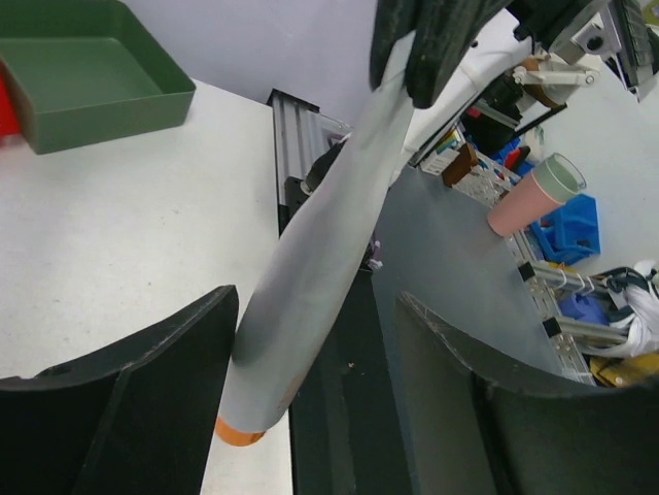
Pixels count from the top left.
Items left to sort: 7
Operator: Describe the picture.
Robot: A robot's wrist camera looks past two dark gripper fingers at a pale tube with an orange end, held up by another dark gripper above a white table, with a green tray on the left and cups and blue bins on the right.
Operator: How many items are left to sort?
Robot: 7 items.
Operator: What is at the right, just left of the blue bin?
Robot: Stacked plastic cups.
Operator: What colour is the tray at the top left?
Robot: The tray is green.
